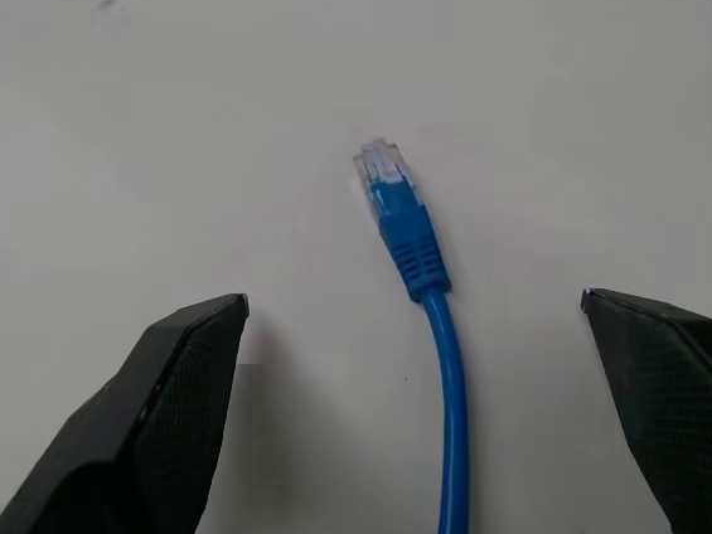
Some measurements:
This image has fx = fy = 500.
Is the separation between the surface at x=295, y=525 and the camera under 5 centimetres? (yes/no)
no
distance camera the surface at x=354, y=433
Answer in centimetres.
Looks like 9.9 centimetres.
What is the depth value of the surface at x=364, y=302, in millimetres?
Around 115 millimetres.
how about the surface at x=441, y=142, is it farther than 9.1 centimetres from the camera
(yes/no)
yes
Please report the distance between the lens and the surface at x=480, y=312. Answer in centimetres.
About 11.0 centimetres from the camera.
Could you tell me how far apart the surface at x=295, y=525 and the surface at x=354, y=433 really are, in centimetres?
Straight line: 2.0 centimetres.
